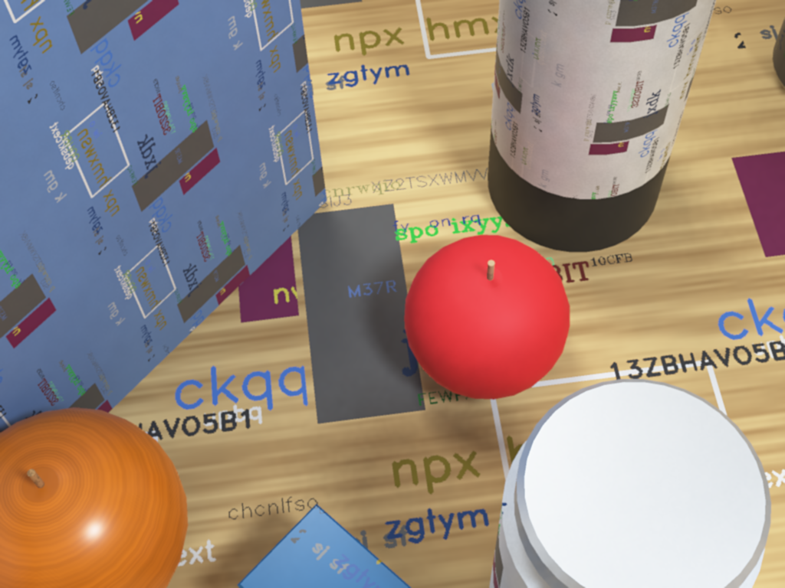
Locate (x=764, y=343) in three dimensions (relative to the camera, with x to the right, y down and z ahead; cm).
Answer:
(15.2, 2.0, 47.4)

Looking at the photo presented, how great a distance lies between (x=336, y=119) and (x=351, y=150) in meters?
0.019

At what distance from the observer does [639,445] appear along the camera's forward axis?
31.0 centimetres

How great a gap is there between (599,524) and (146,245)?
0.201 metres

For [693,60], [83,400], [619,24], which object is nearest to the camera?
[619,24]

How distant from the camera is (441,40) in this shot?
56.2 centimetres

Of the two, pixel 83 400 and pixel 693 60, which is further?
pixel 83 400

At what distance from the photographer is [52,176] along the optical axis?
1.165ft

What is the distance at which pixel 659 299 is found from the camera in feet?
1.592

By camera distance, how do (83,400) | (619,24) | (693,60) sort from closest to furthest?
(619,24) → (693,60) → (83,400)

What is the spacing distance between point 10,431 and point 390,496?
14.2 centimetres

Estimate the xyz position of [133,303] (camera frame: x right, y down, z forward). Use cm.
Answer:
(-9.7, 0.4, 43.4)

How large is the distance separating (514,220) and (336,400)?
0.110 meters

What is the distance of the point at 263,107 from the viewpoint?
42.9 centimetres

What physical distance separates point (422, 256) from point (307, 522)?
0.147 meters

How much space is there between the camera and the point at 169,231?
0.426 metres

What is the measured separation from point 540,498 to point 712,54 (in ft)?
1.052

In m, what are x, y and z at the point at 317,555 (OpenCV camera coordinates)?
(-0.025, 0.088, 0.390)

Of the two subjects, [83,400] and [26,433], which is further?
[83,400]

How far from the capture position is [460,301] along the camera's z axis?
16.63 inches

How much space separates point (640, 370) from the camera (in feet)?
1.539

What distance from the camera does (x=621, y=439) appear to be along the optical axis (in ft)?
1.021

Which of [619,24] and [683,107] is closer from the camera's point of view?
[619,24]
